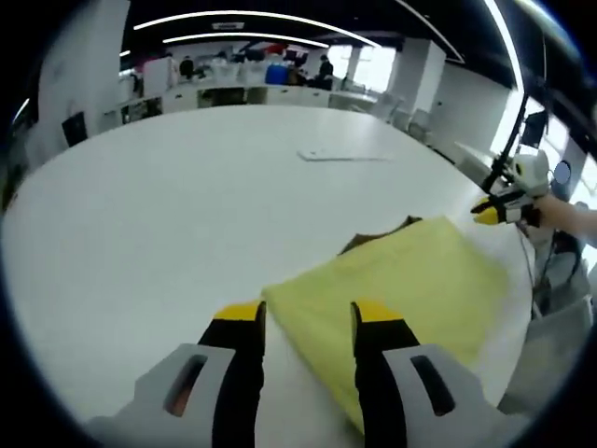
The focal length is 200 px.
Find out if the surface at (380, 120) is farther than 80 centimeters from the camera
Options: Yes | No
Yes
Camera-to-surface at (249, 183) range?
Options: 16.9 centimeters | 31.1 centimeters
31.1 centimeters
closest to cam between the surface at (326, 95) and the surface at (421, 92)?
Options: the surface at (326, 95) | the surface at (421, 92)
the surface at (326, 95)
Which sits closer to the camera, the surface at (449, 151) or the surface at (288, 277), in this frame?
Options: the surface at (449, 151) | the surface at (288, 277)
the surface at (288, 277)
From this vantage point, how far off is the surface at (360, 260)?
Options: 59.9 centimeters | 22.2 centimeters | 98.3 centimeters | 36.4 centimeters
22.2 centimeters
